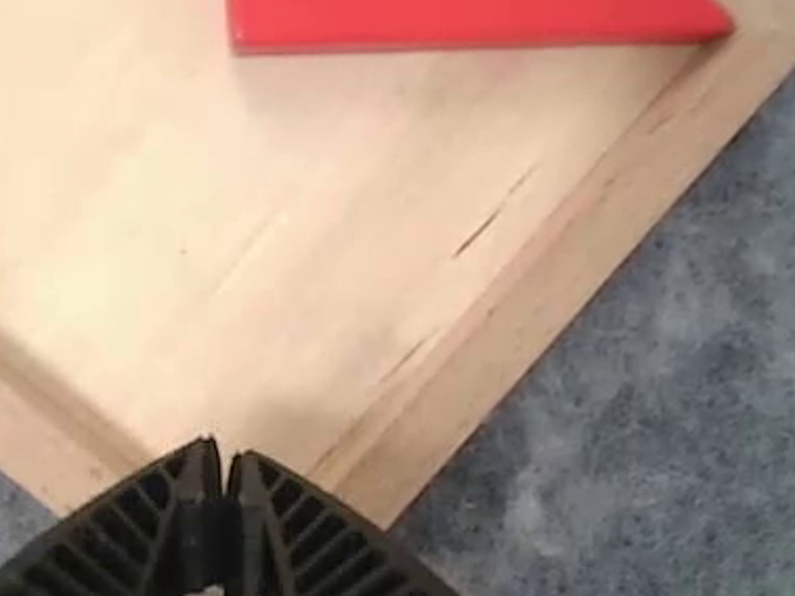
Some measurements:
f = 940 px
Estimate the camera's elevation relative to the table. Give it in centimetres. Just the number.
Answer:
13.5
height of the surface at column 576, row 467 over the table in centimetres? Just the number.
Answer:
0.0
